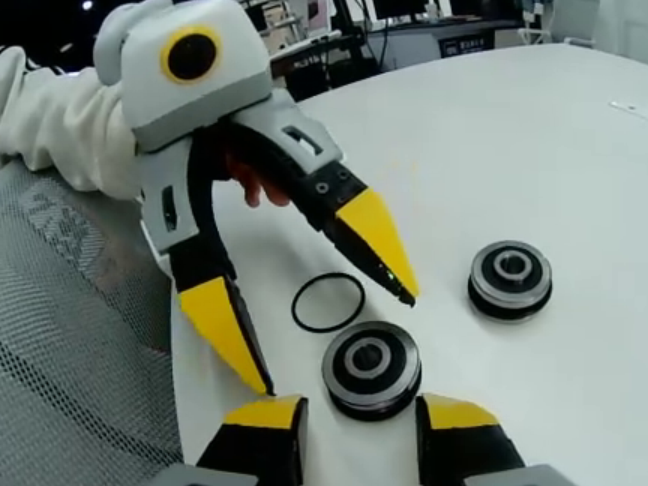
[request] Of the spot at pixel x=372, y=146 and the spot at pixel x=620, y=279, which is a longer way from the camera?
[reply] The spot at pixel x=372, y=146
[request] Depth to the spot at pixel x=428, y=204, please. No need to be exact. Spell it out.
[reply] Twenty-two centimetres
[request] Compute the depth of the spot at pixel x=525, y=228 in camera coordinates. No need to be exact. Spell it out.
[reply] Seventeen centimetres
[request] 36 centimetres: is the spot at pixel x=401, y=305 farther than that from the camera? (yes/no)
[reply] No
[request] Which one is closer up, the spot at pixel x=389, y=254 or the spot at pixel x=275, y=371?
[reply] The spot at pixel x=389, y=254
